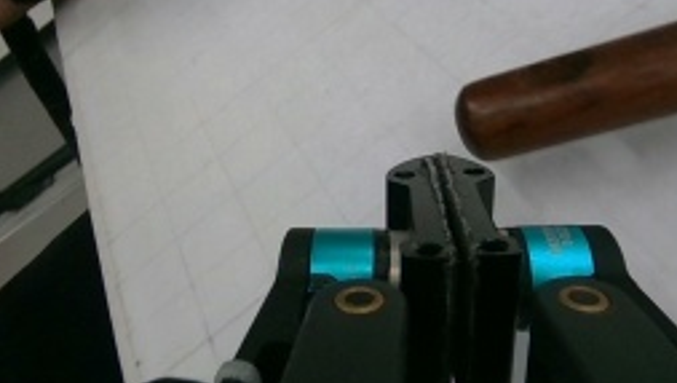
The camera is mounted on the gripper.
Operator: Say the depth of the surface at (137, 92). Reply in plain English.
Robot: The surface at (137, 92) sits 24.1 centimeters from the camera.
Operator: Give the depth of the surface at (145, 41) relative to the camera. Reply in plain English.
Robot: Measured from the camera, the surface at (145, 41) is 26.1 centimeters away.
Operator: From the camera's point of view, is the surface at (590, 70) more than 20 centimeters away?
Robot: no
